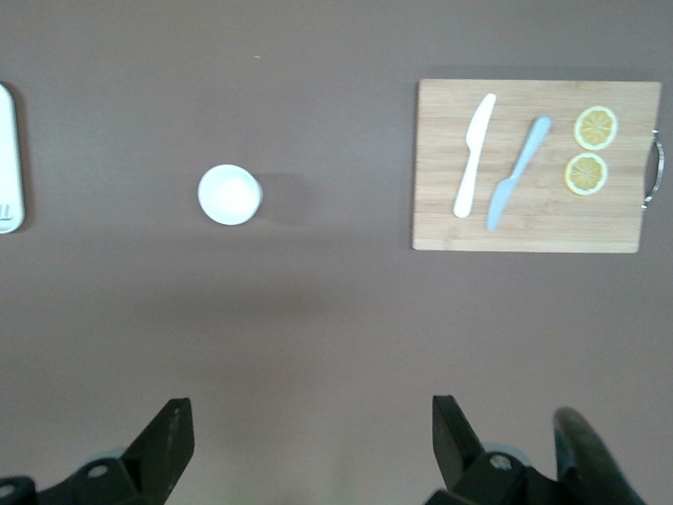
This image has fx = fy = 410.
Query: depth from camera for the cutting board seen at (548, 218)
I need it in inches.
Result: 23.1
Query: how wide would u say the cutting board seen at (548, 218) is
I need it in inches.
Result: 12.8
